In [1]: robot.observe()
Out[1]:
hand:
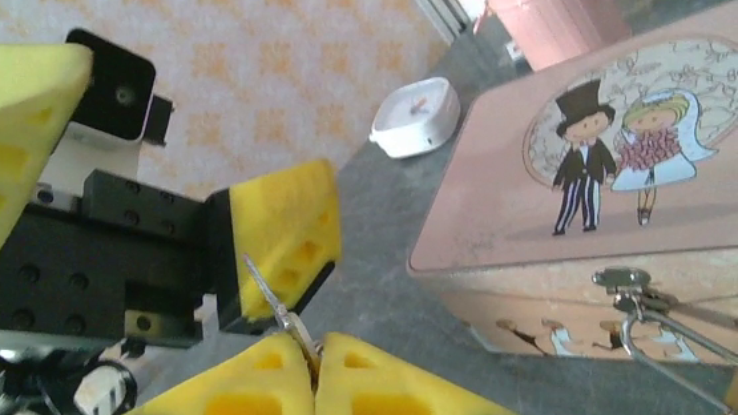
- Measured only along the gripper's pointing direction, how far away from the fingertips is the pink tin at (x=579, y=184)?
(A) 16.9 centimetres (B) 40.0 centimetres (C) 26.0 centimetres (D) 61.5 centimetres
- A
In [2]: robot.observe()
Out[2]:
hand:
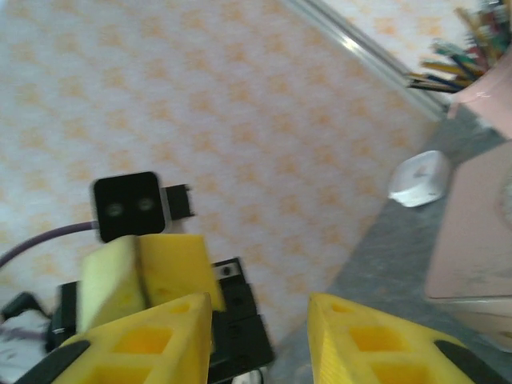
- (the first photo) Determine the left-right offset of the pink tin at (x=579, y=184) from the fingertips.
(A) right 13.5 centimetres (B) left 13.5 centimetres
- A
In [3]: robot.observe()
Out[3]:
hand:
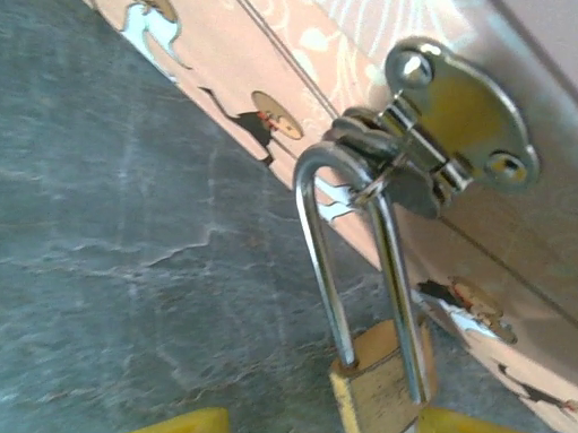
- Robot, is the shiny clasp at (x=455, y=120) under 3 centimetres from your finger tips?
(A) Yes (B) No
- B
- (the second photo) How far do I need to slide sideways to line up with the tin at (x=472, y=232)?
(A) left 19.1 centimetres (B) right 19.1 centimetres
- B
